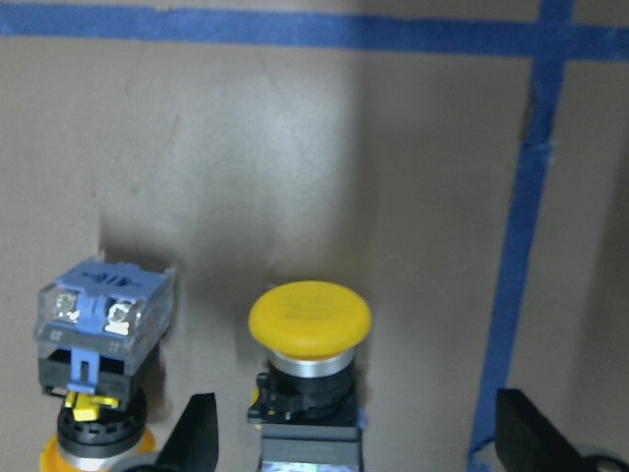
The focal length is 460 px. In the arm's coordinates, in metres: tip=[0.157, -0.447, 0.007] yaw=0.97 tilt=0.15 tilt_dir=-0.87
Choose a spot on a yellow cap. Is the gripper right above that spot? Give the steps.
Yellow cap: pixel (305, 320)
Going straight down, the gripper lands at: (352, 401)
Error right in the picture ≈ -0.014 m
Error up in the picture ≈ 0.035 m
Picture right, in the arm's axes = (cos(yaw), sin(yaw)) = (cos(0.97), sin(0.97)) = (0.565, 0.825)
Picture up, in the arm's axes = (-sin(yaw), cos(yaw)) = (-0.825, 0.565)
Move = error right × picture right + error up × picture up = -0.014 × (0.565, 0.825) + 0.035 × (-0.825, 0.565) = (-0.037, 0.008) m
Target = tip + move = (0.157, -0.447) + (-0.037, 0.008) = (0.120, -0.439) m
Length of the move = √((-0.037)² + 0.008²) = 0.038 m
Lined up (within 0.02 m)? 0.038 ≥ 0.02, so no
